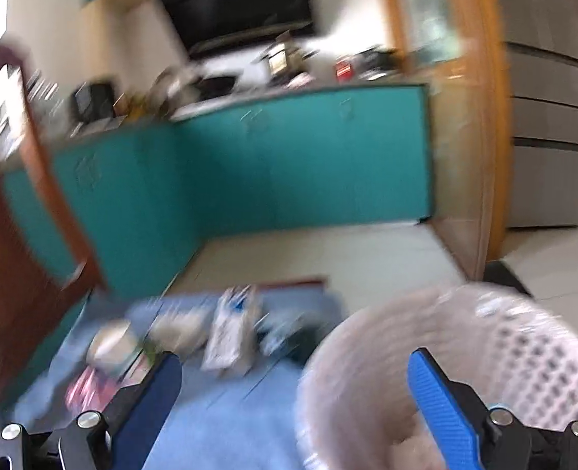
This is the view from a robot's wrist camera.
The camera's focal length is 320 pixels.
| depth reading for the carton near (235, 331) | 34.9 centimetres |
| the cup near (112, 341) → the pink wrapper near (82, 387) length | 7.1 centimetres |
| camera depth of the grey fridge near (548, 141) | 114.7 centimetres |
| viewer distance to pixel (137, 252) | 115.7 centimetres |
| point-to-point distance the grey fridge near (548, 141)–the basket near (548, 346) | 151.5 centimetres |
